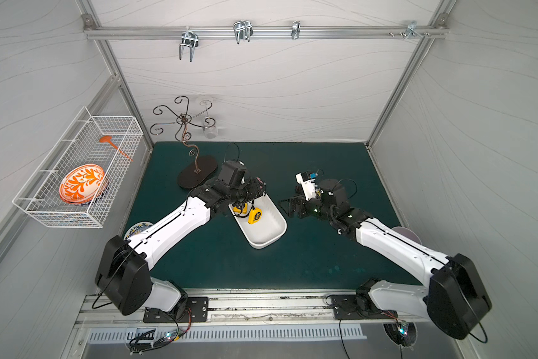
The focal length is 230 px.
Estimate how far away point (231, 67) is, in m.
0.95
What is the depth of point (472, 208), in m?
0.71
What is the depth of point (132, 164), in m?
0.74
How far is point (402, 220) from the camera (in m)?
1.01
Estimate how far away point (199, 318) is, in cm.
73.0
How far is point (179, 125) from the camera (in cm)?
85.8
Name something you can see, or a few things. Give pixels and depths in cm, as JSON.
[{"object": "glass cup", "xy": [210, 130], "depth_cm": 102.7}, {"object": "orange patterned plate", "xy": [83, 183], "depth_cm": 65.1}, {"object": "aluminium top rail", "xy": [92, 31], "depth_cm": 78.0}, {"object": "metal hook", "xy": [243, 29], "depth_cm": 78.2}, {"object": "orange spatula", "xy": [104, 139], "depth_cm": 79.4}, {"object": "metal hook", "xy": [190, 39], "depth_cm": 79.6}]
